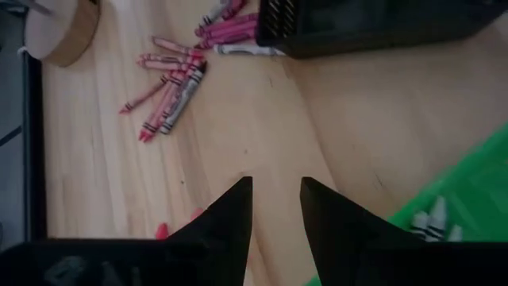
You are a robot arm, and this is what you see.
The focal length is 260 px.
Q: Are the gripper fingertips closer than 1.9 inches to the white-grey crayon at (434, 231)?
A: No
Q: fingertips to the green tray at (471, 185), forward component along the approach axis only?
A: ~1.9 inches
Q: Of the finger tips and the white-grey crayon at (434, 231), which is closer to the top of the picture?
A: The finger tips
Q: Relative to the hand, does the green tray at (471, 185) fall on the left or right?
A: Right
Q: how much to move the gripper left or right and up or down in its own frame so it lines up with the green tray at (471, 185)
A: 5.1 inches right, 1.0 inches down
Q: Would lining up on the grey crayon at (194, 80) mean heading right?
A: No
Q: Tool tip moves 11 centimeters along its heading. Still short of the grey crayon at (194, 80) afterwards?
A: Yes
